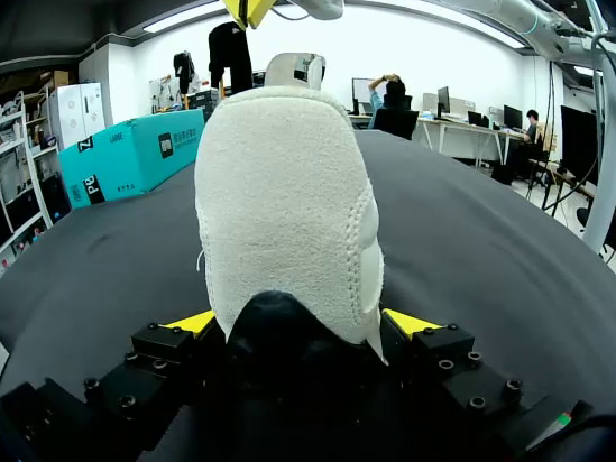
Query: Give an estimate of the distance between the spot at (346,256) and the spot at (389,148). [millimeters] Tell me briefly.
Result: Measured point to point, the spot at (346,256) and the spot at (389,148) are 602 mm apart.
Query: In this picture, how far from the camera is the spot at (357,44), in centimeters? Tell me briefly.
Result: The spot at (357,44) has a depth from the camera of 245 cm.
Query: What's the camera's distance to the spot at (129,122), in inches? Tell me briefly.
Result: The camera sees the spot at (129,122) at a depth of 12 in.
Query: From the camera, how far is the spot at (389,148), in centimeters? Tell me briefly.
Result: The spot at (389,148) is at a depth of 59 cm.
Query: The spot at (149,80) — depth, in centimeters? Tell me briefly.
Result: Measured from the camera, the spot at (149,80) is 246 cm away.
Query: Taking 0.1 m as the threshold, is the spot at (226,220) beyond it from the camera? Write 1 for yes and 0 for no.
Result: 0
